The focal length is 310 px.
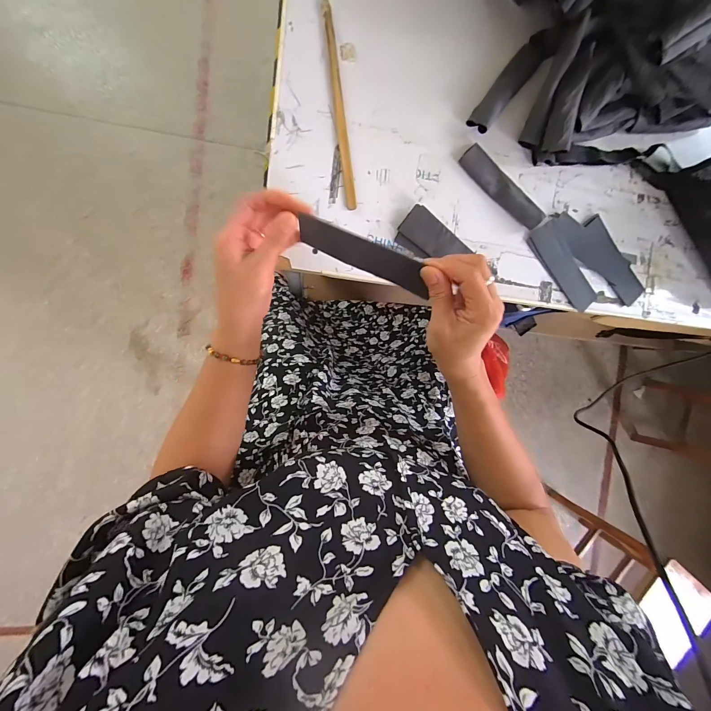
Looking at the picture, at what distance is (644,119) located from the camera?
486 mm

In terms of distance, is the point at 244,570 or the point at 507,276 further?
the point at 507,276

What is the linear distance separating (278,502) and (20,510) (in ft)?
4.792

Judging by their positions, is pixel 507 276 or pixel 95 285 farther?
pixel 95 285

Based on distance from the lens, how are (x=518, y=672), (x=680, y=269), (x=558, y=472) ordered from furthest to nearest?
(x=558, y=472) → (x=680, y=269) → (x=518, y=672)

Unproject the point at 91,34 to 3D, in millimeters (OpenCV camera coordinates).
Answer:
(-928, -1128, 1104)

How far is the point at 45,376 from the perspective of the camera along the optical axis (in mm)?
1115

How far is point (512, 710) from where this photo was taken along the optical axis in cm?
15.4

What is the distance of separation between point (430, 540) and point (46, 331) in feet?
4.777

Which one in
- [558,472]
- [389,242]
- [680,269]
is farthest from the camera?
[558,472]

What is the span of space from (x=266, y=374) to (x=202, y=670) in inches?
17.09

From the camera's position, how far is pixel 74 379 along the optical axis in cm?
109.1

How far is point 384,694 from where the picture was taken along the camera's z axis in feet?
0.502

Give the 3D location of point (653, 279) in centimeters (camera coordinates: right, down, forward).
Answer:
(50.6, -12.9, 53.4)

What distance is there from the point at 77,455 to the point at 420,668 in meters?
1.407

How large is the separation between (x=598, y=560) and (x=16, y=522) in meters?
2.275

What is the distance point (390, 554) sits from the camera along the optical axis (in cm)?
22.3

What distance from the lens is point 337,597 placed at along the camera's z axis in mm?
194

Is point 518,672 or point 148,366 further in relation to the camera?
point 148,366

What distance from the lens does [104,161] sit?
40.40 inches

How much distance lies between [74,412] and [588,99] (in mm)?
1578

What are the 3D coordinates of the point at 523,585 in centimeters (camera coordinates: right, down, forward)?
(12.2, 16.6, 22.7)

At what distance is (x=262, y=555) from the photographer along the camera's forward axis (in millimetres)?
207
